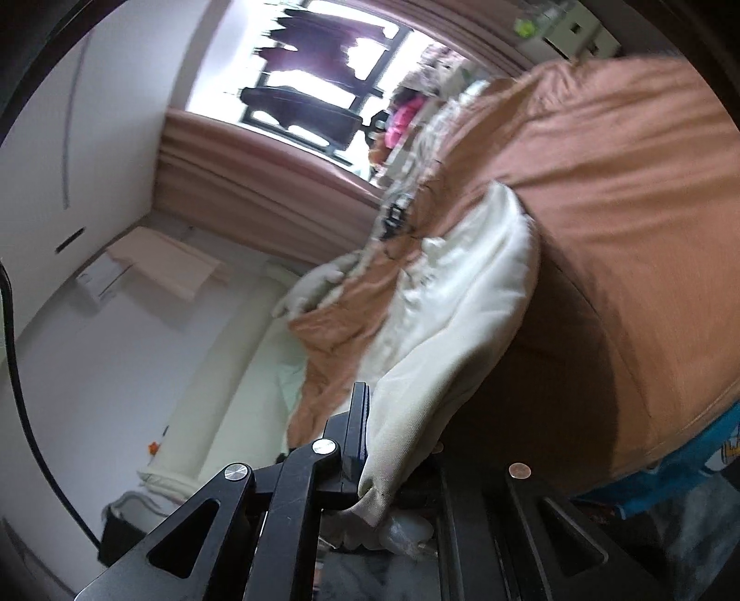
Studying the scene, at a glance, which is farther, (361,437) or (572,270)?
(572,270)

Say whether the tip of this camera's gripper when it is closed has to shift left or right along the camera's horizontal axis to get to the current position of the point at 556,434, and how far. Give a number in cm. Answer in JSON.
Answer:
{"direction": "right", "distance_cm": 15.8}

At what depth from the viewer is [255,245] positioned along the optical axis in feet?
6.630

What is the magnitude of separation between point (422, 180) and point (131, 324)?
1889 mm

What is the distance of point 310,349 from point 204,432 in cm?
73.4

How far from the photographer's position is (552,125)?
374 millimetres

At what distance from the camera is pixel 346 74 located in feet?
4.793

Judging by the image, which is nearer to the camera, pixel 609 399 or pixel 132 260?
pixel 609 399

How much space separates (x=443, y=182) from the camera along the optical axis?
811 millimetres

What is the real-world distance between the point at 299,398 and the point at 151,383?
0.919 m

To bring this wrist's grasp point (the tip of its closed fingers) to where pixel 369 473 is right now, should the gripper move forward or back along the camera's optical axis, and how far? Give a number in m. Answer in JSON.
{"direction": "back", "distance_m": 0.060}

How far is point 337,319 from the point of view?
1290 millimetres

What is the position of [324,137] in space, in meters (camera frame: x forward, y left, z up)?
(1.768, 0.348, 1.329)

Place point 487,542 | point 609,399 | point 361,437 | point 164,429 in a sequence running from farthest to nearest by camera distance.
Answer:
point 164,429
point 609,399
point 361,437
point 487,542

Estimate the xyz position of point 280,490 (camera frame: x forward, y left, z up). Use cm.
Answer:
(6.0, 2.3, -4.3)

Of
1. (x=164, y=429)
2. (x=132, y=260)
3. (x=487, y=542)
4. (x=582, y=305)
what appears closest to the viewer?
(x=487, y=542)

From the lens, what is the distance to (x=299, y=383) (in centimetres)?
147.4

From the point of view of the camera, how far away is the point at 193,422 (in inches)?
48.18

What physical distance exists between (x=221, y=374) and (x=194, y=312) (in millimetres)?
530

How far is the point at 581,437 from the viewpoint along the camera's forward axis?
6.79 inches

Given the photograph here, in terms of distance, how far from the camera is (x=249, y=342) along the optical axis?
1.690 m

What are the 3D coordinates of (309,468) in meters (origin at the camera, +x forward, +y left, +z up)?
(0.069, 0.017, -0.041)

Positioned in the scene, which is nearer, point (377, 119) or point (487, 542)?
point (487, 542)

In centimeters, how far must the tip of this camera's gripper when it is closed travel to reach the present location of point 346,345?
108.9

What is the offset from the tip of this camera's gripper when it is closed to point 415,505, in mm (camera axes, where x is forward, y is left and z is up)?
(-62, -11, -16)

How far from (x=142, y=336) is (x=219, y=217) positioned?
1058 mm
